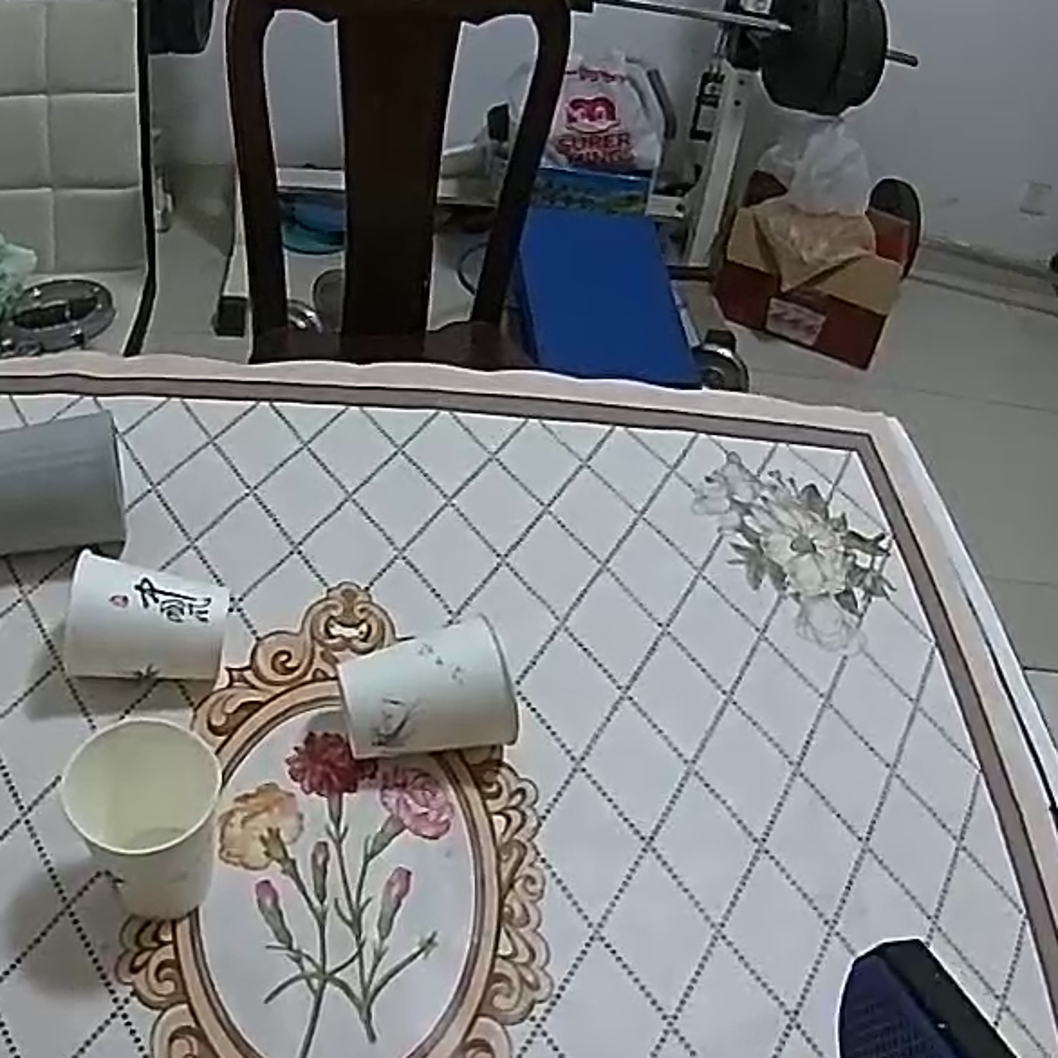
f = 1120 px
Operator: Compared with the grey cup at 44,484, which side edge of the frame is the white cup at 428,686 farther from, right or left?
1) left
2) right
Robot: 1
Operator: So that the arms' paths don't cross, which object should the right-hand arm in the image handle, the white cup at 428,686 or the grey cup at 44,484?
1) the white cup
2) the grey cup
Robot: 1
